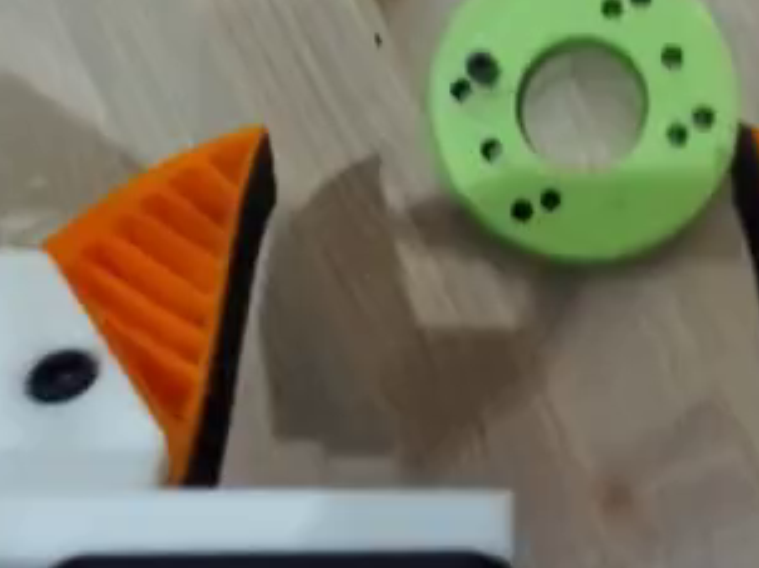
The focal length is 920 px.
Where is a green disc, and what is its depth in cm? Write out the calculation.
Position in the image: (584, 101)
Edge pixels: (428, 105), (737, 105)
Span in pixels = 737 - 428 = 309 px
Actual span ≈ 8.7 cm
Distance = focal length × actual span / span in pixels = 920 × 8.7 / 309 = 25.9 cm
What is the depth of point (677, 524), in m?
0.266
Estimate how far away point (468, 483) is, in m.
0.270
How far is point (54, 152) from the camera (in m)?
0.286
